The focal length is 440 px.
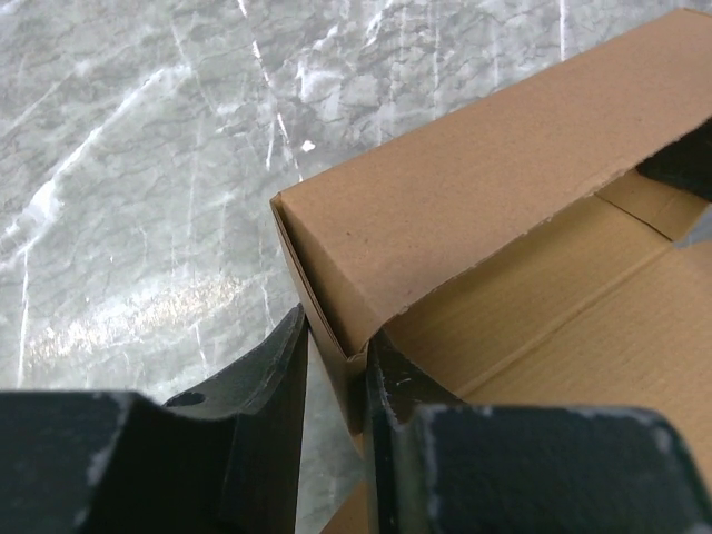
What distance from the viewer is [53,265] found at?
19.0 cm

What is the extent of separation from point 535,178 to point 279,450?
10.2 cm

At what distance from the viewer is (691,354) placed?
20.2 cm

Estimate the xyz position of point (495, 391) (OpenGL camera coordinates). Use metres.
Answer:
(0.062, -0.053, -0.191)

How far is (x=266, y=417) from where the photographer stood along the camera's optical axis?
68 mm

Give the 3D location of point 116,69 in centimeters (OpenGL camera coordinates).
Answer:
(-11.4, 9.6, -20.6)

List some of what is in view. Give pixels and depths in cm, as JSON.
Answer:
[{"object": "paper box", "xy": [478, 189], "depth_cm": 12.6}]

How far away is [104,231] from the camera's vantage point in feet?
0.640

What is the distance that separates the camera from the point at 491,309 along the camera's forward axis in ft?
0.681

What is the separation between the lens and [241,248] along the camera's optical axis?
203 mm

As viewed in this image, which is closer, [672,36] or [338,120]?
[672,36]

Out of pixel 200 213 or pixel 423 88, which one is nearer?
pixel 200 213

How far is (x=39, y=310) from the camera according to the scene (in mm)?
187

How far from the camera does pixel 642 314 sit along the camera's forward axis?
20.9 cm

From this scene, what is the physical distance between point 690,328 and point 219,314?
22.3 centimetres

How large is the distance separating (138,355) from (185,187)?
0.259 feet

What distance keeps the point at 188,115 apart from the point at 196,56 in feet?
0.103
